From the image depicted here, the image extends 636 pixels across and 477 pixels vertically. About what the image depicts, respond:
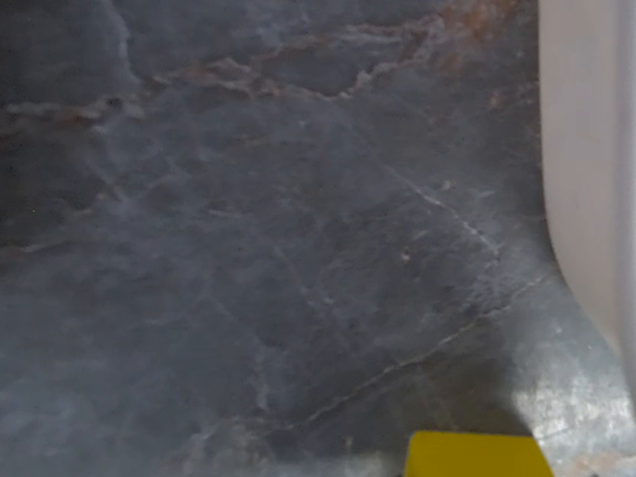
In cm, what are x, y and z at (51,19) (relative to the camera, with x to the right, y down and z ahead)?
(-4.1, -3.4, 10.3)

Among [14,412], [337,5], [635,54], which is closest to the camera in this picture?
[635,54]

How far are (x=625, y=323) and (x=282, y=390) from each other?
0.274 ft

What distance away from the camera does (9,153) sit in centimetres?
10.8

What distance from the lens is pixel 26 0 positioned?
0.337 ft

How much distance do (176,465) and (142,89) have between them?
0.068m

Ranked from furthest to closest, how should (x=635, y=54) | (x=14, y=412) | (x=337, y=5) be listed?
1. (x=14, y=412)
2. (x=337, y=5)
3. (x=635, y=54)

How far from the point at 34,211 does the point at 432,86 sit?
73mm

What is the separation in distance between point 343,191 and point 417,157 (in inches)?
0.62

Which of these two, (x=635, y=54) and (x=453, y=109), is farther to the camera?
(x=453, y=109)

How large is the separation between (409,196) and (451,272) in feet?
0.058

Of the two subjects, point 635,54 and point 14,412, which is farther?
point 14,412

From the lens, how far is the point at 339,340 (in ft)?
0.363

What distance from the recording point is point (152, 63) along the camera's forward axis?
10.3 cm

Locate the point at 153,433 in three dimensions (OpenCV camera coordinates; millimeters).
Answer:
(-29, 35, 118)

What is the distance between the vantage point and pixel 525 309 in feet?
0.348

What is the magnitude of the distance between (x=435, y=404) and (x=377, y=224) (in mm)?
40

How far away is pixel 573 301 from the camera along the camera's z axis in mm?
105

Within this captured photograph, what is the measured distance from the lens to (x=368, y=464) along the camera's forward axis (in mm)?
116

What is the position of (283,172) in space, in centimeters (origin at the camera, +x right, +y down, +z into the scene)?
(-0.5, -1.2, 10.5)

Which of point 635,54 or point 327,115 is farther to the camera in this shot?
point 327,115

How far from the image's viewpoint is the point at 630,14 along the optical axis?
3.4cm

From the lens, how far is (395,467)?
116 millimetres
